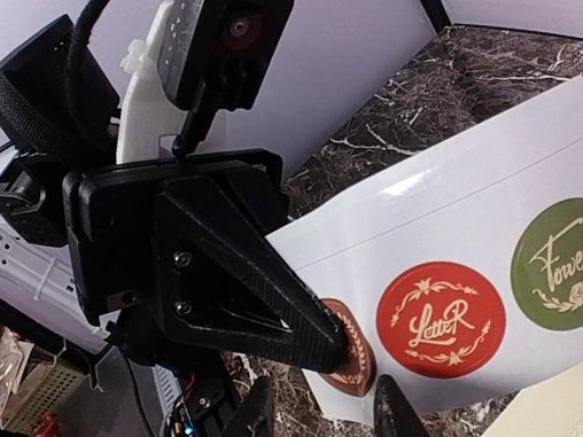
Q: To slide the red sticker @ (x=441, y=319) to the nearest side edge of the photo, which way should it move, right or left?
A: right
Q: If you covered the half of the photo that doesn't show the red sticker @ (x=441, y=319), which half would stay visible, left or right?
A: right
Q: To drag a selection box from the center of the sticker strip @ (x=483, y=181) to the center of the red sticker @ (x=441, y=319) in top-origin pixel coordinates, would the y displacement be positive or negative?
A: positive
